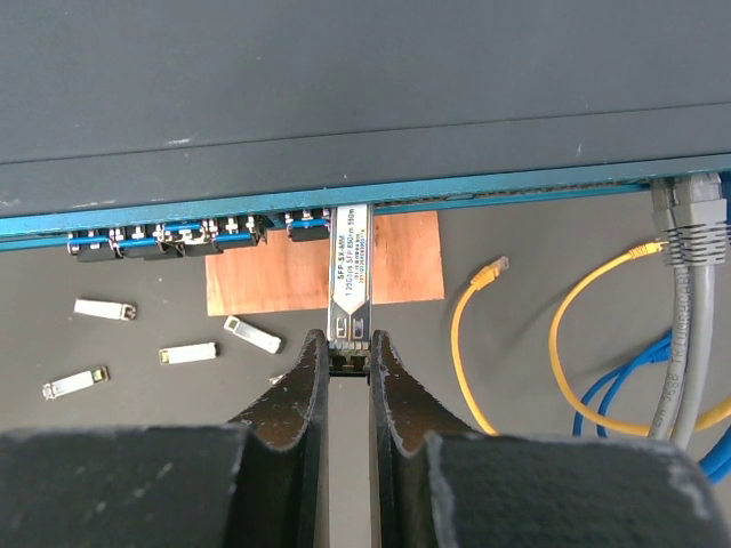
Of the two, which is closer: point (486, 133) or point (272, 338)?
point (486, 133)

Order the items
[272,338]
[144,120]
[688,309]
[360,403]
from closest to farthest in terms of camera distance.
[360,403], [144,120], [688,309], [272,338]

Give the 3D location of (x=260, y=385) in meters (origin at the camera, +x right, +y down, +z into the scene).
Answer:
(-0.098, 0.101, 0.421)

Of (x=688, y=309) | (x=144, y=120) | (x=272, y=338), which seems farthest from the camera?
(x=272, y=338)

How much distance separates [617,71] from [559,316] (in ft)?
0.99

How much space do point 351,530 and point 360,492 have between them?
0.04 metres

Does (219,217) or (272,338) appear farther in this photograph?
(272,338)

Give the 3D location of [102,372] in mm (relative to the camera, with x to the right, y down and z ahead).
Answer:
(-248, 90, 418)

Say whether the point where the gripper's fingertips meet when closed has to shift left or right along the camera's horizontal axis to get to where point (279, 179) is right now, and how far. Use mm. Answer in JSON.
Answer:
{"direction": "left", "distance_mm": 22}

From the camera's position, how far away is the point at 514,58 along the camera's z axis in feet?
0.45

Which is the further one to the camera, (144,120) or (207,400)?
(207,400)

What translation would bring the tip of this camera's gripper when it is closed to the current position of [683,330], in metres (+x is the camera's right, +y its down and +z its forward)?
(0.125, 0.000, 0.020)

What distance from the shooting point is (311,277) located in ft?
1.38

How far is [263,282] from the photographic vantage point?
1.373 ft

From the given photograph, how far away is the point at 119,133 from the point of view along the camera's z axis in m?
0.13

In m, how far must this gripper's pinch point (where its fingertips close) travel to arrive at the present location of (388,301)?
0.27

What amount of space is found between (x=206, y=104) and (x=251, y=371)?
0.33 m

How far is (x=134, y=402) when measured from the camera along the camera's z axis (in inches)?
16.46

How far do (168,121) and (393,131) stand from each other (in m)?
0.07

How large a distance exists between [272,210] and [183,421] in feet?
1.16

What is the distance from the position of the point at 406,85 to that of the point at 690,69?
0.09m

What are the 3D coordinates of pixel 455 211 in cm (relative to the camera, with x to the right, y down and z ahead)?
(8.7, -6.4, 43.6)

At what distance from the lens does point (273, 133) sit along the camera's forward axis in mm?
133

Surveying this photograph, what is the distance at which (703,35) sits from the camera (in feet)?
0.46

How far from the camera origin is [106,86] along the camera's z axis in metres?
0.13

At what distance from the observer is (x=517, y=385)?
1.388 feet

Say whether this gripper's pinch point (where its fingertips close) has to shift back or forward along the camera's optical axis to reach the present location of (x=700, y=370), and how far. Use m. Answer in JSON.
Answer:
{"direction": "forward", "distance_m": 0.018}
